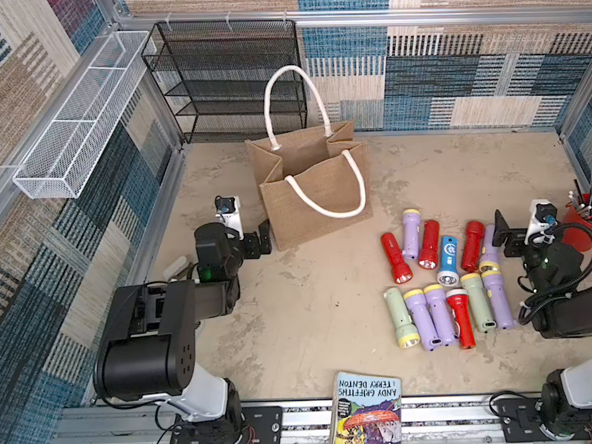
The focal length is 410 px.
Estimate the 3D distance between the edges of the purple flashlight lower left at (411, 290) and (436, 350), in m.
0.128
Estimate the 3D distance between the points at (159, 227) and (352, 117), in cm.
61.5
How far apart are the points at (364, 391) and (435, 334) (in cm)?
18.1
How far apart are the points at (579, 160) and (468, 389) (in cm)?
76.6
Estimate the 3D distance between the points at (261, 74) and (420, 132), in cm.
51.6
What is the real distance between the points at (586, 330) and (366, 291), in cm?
44.3
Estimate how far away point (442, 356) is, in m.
0.831
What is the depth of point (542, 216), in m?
0.767
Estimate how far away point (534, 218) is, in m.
0.790
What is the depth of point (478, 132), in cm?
126.6
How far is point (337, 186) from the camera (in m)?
0.913
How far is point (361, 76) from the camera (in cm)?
112.0
